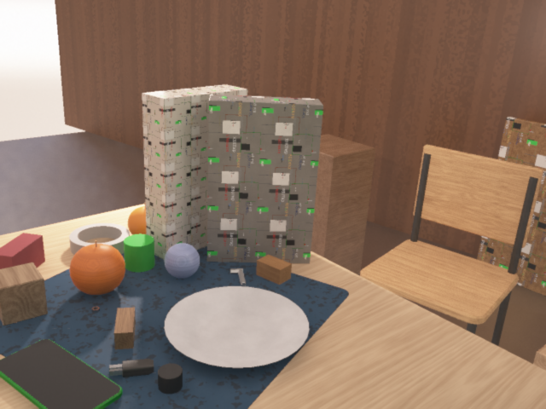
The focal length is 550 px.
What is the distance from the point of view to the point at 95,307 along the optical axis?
784mm

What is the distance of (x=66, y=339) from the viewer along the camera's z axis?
0.717 metres

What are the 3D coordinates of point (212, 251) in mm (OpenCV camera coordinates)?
(-105, 82, 939)

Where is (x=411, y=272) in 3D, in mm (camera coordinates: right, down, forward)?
(488, 239, 1920)

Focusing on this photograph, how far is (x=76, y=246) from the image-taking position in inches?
36.71

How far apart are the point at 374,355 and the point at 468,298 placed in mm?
1163

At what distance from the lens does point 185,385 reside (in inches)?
25.43

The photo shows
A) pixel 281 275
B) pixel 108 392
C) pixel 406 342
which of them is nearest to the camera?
pixel 108 392

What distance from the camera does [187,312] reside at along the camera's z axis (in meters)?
0.770

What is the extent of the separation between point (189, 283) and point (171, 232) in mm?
104

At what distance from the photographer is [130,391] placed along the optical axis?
0.631 m

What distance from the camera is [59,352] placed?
26.71 inches

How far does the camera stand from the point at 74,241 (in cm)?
93.8

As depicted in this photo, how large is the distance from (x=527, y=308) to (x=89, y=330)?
242.9cm

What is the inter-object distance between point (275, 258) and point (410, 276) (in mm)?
1098

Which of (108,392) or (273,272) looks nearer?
(108,392)

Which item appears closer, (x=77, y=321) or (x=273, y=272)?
(x=77, y=321)

